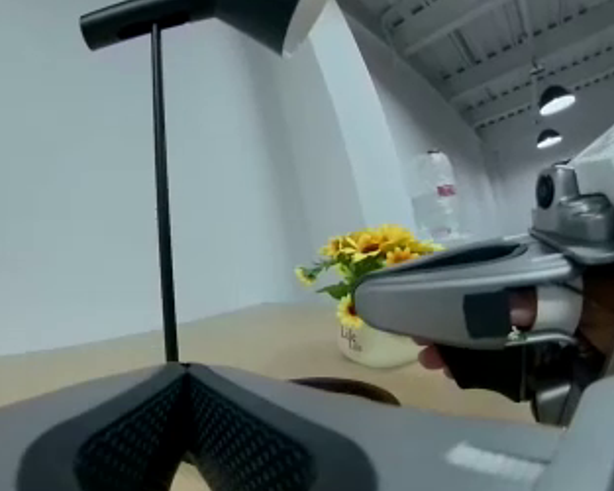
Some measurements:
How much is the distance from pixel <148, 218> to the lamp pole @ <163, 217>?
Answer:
approx. 0.591 m
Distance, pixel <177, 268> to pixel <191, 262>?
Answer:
approx. 0.050 m
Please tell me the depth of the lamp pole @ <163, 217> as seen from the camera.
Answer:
approx. 0.233 m
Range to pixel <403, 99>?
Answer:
approx. 3.038 m
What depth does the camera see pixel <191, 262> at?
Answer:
approx. 0.825 m
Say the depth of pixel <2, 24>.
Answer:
approx. 0.409 m
